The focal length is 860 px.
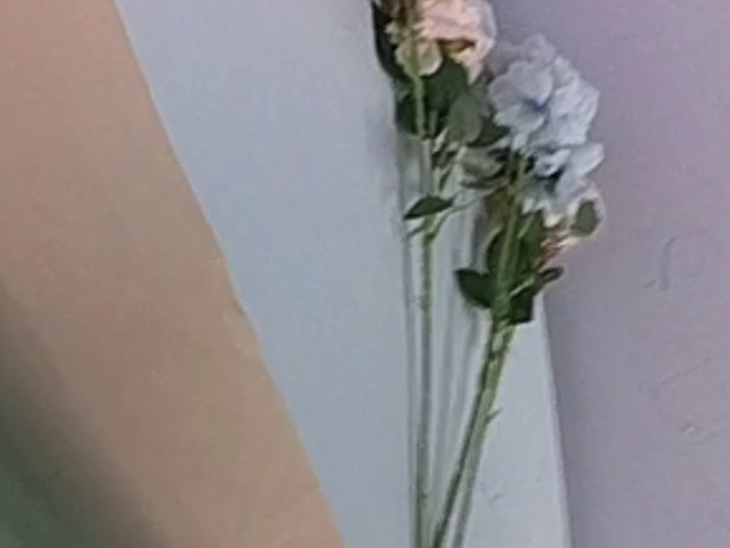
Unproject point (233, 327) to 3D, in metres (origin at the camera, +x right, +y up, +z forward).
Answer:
(-0.064, -0.025, 0.413)

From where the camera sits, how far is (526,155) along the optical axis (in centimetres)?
61.2

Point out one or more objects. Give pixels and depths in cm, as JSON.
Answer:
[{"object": "flowers", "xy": [473, 104], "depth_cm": 59.1}]

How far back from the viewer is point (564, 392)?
763 millimetres

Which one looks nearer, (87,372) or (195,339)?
(87,372)

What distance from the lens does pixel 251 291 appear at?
42.6cm

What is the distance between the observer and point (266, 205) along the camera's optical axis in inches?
17.61

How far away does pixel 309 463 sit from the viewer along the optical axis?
441 millimetres

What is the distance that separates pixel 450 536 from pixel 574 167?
28.4 cm

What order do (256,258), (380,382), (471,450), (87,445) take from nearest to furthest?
(87,445), (256,258), (380,382), (471,450)

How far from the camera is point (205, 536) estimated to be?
37.2 centimetres

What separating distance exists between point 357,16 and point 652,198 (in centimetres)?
32.0

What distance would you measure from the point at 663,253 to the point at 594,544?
27.0 cm

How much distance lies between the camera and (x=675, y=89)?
0.713 metres

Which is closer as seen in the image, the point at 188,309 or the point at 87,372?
the point at 87,372

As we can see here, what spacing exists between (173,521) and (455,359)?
0.933 feet

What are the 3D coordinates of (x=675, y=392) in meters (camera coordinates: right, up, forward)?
(0.270, -0.098, 0.709)

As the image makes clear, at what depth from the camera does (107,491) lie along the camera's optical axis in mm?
329
